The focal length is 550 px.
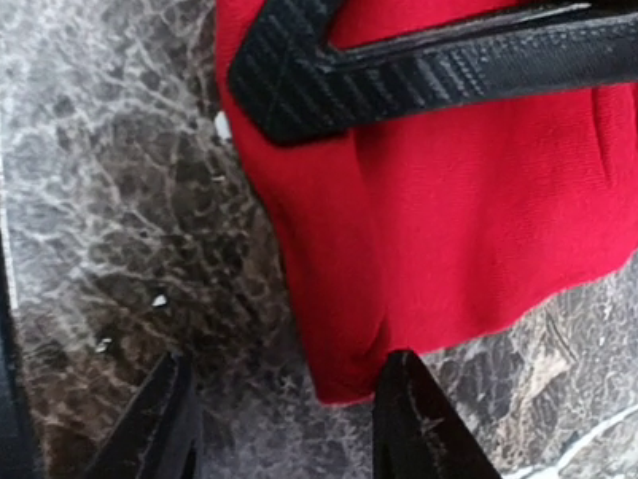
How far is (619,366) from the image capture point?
155mm

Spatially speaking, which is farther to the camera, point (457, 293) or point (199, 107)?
point (457, 293)

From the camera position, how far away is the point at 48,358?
90 mm

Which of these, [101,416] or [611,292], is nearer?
[101,416]

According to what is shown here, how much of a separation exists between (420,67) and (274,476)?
89mm

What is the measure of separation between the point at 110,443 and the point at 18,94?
6.0 cm

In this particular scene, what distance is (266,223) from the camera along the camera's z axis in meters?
0.10

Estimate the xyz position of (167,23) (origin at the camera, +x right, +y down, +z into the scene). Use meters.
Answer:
(-0.026, -0.038, 0.088)

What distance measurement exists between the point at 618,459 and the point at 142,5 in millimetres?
201

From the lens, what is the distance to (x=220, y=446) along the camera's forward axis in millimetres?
106

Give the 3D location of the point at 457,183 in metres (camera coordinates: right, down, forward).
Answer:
(0.028, -0.011, 0.109)

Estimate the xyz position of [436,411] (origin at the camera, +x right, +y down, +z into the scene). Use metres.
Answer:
(0.014, 0.021, 0.064)

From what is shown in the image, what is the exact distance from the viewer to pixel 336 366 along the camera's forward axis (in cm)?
10.3

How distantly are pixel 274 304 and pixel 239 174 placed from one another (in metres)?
0.03

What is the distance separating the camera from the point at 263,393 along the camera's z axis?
10.7 cm

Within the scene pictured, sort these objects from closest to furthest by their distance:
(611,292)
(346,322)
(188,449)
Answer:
(188,449) → (346,322) → (611,292)

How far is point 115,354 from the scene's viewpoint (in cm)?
9.5

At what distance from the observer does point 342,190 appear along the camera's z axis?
0.09 meters

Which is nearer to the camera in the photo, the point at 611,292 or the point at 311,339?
the point at 311,339

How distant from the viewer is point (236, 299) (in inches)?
4.01

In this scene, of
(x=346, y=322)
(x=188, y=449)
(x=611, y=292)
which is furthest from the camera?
(x=611, y=292)

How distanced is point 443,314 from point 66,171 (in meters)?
0.08

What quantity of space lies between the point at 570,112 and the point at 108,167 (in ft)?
0.32
